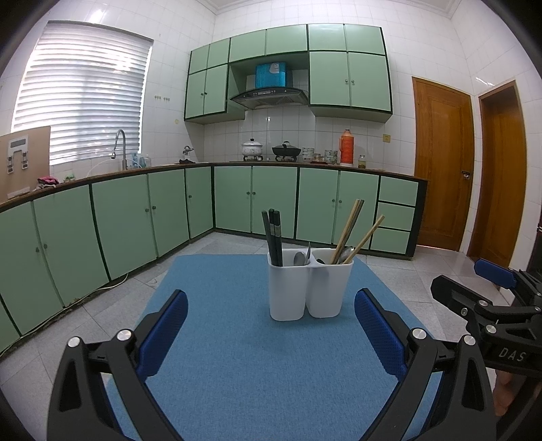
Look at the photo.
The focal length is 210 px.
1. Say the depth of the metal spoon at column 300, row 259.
Its depth is about 15.3 in.
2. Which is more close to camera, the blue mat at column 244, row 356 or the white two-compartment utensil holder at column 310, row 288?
Closer: the blue mat
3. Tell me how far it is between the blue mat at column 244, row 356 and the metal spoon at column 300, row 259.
I'd say 8.0 in.
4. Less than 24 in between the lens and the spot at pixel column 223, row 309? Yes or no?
Yes
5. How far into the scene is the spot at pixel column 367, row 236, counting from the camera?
The spot at pixel column 367, row 236 sits about 13.5 in away.
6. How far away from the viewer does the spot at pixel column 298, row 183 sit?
I'd estimate 72.9 in.
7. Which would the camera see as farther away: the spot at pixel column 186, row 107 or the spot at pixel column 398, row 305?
That would be the spot at pixel column 186, row 107.
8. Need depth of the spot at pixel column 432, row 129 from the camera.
Roughly 63.1 in from the viewpoint.
